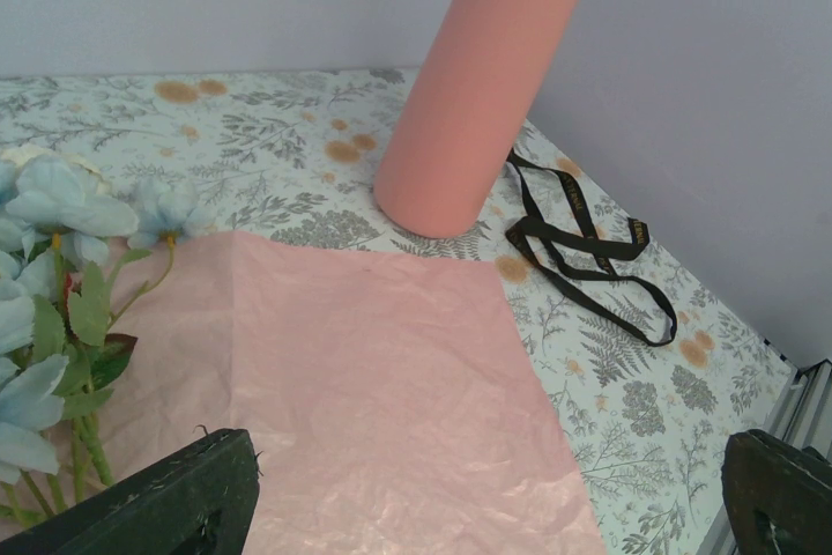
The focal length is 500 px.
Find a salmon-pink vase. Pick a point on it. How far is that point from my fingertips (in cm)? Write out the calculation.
Where the fingertips would meet: pixel (491, 457), depth ≈ 9.5 cm
Salmon-pink vase: pixel (481, 75), depth ≈ 41.8 cm
Ahead = object depth - fingertip depth = 41.8 - 9.5 = 32.3 cm
Right of the fingertips ≈ -0.2 cm
Down from the fingertips ≈ -20.2 cm
Distance = √(ahead² + right² + down²) = √(32.3² + (-0.2)² + (-20.2)²) = 38.1 cm
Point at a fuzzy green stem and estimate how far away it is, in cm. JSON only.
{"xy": [19, 517], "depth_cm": 25.6}
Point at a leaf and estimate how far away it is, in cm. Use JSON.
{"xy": [49, 324], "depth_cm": 27.1}
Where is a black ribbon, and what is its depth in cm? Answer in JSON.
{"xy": [532, 226], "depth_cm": 62.7}
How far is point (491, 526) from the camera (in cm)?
36.9
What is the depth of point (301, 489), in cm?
33.1
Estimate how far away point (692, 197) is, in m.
0.781
